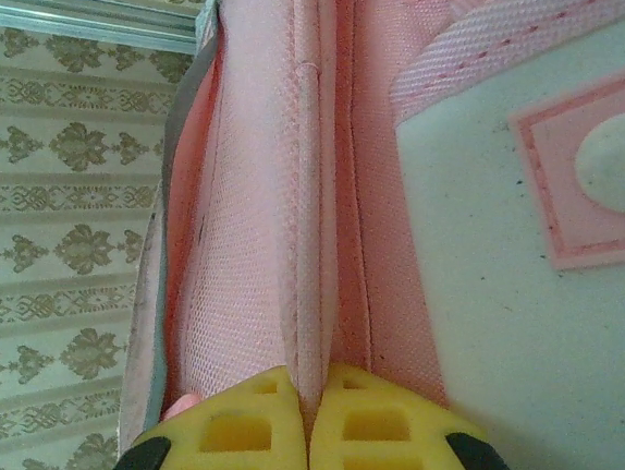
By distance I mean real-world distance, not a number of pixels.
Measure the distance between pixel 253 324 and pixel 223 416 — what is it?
0.118ft

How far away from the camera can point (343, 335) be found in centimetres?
8.8

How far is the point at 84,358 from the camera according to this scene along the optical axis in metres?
0.558

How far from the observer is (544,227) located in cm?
6.6

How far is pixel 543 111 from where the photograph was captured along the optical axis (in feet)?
0.211

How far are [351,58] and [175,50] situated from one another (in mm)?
628

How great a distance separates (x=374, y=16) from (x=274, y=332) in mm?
76

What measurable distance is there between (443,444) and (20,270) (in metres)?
0.610

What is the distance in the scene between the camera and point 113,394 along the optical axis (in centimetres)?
57.2

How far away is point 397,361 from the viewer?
0.287 ft

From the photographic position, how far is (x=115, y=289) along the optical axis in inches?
23.03

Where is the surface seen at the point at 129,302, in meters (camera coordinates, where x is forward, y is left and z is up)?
(0.592, 0.259, -0.095)

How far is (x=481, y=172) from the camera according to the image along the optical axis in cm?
7.3

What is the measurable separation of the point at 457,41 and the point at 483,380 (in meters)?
0.059

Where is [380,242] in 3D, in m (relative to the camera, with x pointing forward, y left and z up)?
(0.092, -0.014, -0.002)

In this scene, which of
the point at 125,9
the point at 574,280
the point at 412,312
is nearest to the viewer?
the point at 574,280

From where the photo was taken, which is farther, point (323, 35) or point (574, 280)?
point (323, 35)

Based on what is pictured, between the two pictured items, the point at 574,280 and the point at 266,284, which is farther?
the point at 266,284

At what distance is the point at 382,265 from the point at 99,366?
58.9 centimetres

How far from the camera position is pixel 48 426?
53.2 cm

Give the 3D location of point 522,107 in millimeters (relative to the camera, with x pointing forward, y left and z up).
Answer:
(67, -33, 20)

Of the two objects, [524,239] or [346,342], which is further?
[346,342]

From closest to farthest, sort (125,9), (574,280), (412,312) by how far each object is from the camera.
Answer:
(574,280), (412,312), (125,9)
